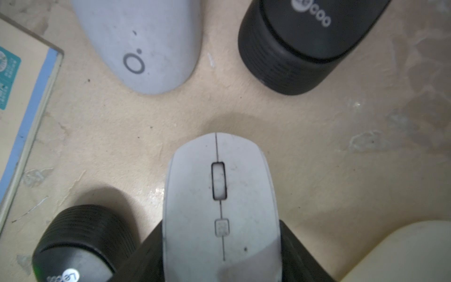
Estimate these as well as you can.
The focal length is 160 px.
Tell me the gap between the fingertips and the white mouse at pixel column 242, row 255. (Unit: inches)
About 1.1 inches

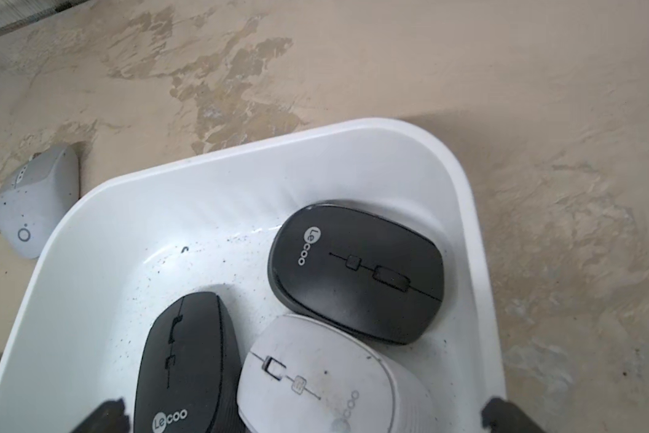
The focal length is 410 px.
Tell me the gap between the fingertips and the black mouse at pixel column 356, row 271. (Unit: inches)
About 4.7 inches

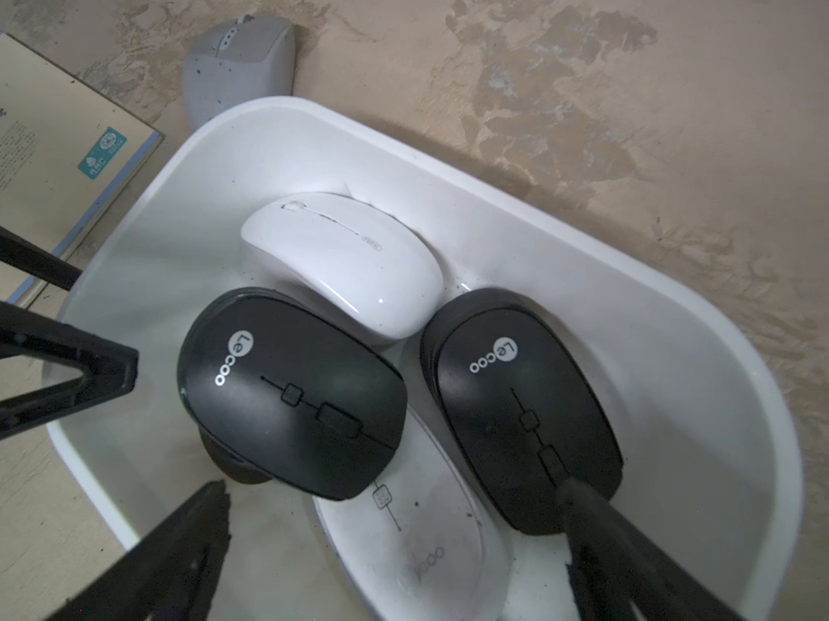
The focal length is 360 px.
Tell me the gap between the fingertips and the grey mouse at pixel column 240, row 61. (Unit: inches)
About 9.9 inches

